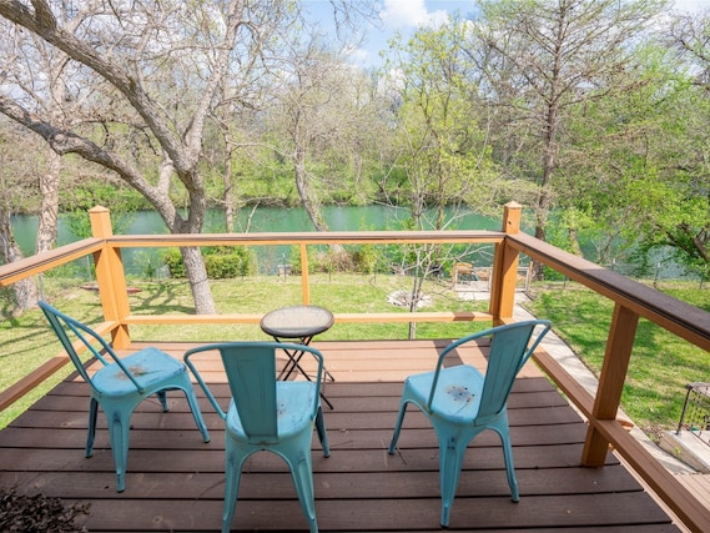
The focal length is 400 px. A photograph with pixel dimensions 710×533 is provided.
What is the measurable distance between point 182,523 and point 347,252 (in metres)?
11.3

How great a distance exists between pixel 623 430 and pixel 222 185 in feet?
41.9

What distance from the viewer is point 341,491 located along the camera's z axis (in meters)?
1.76

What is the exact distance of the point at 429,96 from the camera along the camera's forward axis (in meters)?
5.73

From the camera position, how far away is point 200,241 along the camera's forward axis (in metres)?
2.77

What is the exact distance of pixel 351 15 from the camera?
574cm

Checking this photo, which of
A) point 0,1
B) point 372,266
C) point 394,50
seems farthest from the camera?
point 372,266

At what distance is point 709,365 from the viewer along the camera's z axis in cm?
788

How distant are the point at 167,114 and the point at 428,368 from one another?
7.09m

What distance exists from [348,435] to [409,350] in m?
1.08

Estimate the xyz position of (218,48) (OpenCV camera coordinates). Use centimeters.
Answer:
(-194, -312, 567)

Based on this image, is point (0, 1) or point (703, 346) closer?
point (703, 346)

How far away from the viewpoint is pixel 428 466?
1.90m

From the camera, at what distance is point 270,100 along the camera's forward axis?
8.48 m

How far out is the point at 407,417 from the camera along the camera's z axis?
7.47 ft

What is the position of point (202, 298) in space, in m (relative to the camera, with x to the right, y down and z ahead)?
(-2.99, 0.64, 7.79)

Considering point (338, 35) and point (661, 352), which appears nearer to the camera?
point (338, 35)

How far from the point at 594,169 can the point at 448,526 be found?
1163 cm

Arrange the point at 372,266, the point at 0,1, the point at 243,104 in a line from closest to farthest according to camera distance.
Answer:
the point at 0,1, the point at 243,104, the point at 372,266

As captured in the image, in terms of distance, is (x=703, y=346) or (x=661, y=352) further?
(x=661, y=352)

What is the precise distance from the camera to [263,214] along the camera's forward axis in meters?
15.9

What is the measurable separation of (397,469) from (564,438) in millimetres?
918

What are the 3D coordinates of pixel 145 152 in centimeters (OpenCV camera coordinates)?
(-445, -241, 841)
